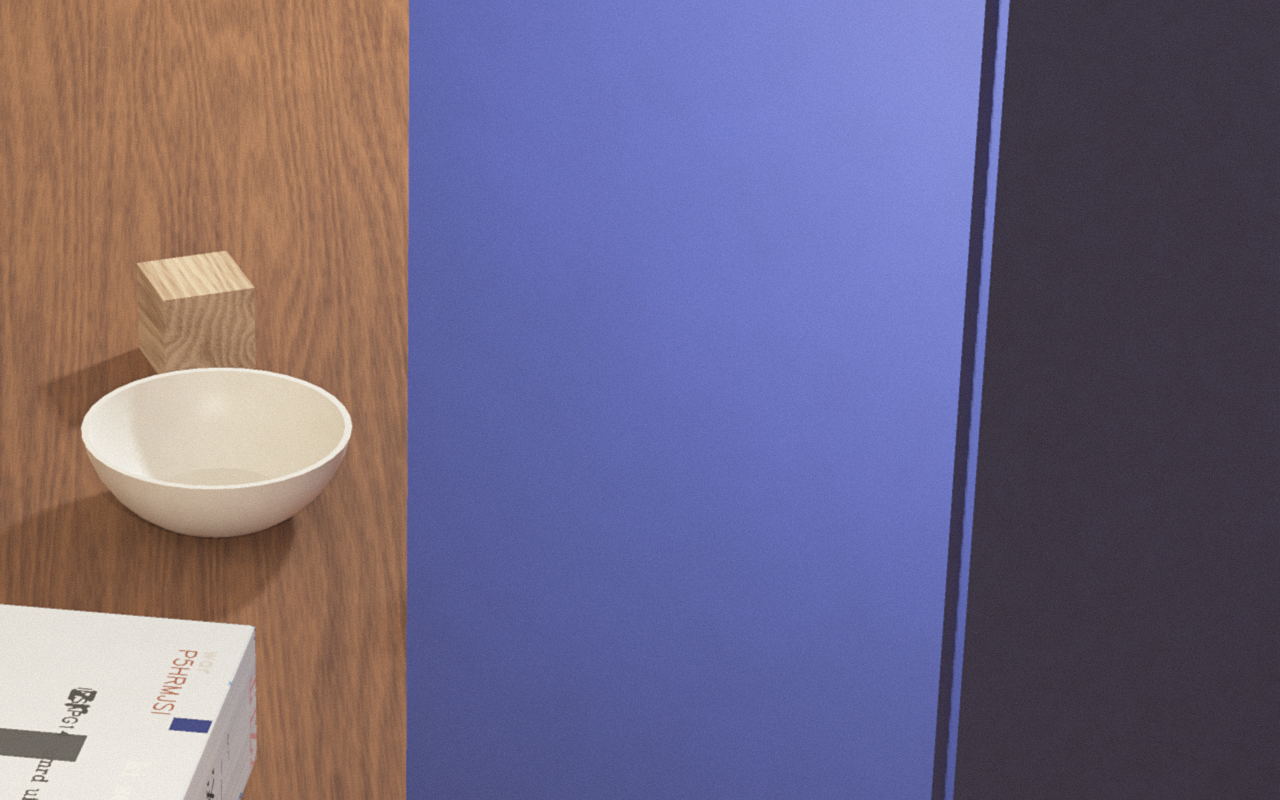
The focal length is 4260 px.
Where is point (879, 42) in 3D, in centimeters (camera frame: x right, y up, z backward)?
(7.5, 11.1, -132.6)

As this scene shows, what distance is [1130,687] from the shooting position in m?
1.52

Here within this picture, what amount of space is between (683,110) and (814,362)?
9.2 cm

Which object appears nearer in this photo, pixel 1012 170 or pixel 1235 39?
pixel 1012 170

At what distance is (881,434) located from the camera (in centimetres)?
138.0

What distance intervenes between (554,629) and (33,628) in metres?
0.29

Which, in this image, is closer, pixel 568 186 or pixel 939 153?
pixel 939 153

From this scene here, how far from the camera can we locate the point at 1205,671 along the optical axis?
5.139 feet

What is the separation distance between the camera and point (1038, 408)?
139.6 cm

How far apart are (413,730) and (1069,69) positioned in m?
0.38

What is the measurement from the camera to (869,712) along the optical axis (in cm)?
142.5

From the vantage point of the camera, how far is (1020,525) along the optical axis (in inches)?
55.49

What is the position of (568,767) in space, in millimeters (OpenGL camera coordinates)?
(-26, -131, -1522)

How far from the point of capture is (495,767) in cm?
154.5

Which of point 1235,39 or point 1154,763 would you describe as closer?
point 1235,39

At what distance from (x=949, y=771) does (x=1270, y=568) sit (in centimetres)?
21.9

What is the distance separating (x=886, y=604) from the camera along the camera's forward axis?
1404mm

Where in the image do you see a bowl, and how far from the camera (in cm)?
(217, 448), 196.0 cm
